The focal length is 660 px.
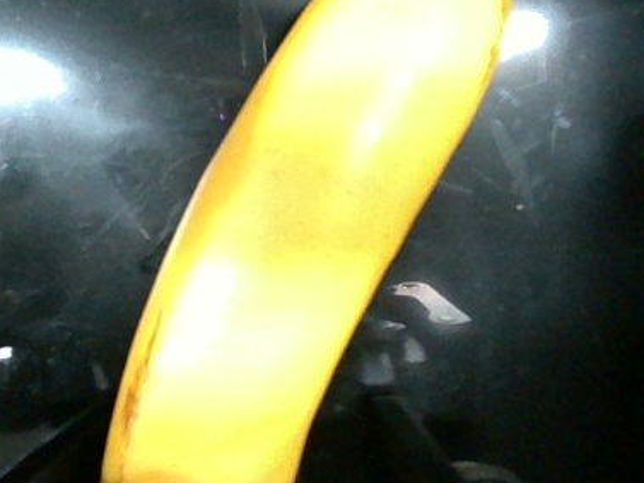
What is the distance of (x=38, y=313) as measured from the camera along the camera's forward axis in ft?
0.464

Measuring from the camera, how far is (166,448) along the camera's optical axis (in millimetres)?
106

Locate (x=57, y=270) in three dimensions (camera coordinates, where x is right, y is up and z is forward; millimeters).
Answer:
(-57, -6, 140)

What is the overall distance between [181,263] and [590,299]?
9.3 centimetres

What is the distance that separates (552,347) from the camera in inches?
5.97

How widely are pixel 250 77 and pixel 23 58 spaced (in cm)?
4.7

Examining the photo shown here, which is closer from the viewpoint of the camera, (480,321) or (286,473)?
(286,473)

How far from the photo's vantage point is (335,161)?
0.335 ft

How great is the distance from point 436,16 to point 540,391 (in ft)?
0.298

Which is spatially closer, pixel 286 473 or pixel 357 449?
pixel 286 473

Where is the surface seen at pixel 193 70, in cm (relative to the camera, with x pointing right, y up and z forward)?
(-2.7, 3.6, 13.5)

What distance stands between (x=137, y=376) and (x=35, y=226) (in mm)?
51

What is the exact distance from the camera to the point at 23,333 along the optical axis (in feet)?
0.466

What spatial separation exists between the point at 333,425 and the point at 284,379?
5.0 centimetres

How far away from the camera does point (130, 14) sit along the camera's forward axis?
131 mm

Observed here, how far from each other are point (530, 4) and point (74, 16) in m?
0.095

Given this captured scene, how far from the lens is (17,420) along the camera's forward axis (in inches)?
5.74

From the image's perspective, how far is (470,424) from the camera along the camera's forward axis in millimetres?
154

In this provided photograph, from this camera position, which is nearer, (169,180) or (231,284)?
(231,284)

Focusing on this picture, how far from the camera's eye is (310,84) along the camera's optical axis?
0.102 meters

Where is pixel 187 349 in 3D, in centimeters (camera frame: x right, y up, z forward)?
(-2.1, -1.7, 10.4)
